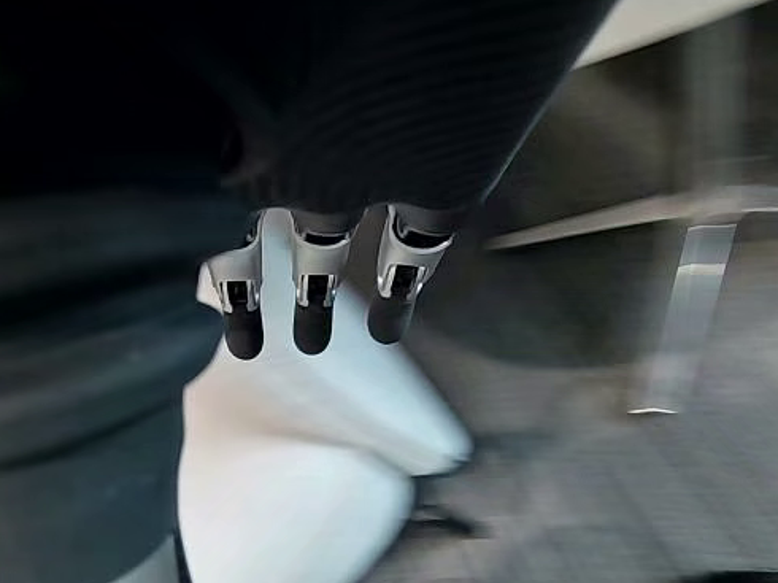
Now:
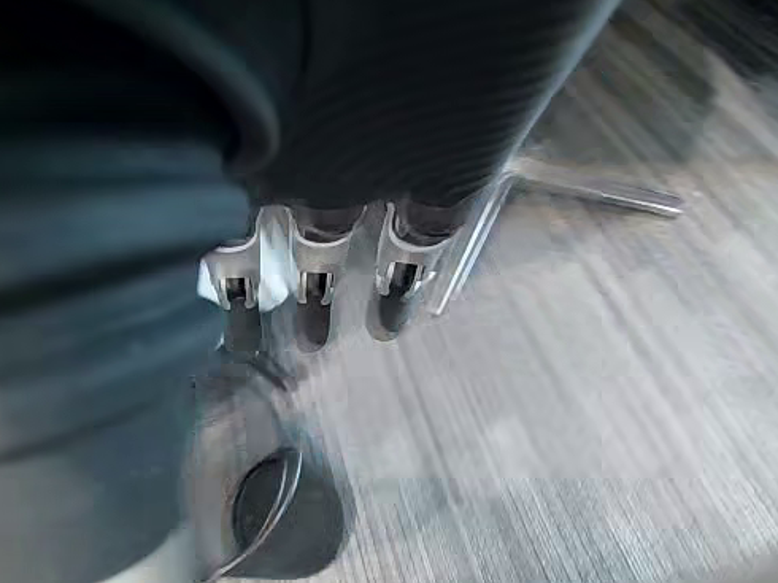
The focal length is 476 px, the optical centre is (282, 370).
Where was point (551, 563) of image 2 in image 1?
out of view
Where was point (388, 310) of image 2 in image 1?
on the gripper
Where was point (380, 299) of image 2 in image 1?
on the gripper
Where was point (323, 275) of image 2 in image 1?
on the gripper
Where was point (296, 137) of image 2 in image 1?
on the gripper
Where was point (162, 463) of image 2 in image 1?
on the gripper
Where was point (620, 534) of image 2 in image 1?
out of view
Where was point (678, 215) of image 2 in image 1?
out of view
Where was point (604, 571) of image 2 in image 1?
out of view
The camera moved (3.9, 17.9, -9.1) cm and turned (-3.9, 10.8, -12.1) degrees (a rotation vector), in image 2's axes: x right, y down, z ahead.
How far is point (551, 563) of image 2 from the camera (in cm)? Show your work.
In image 1: out of view, so can't triangulate
Estimated depth ≈ 50.9 cm
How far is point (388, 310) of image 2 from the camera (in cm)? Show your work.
In image 1: it moves with the camera, so can't triangulate
Estimated depth ≈ 16.5 cm
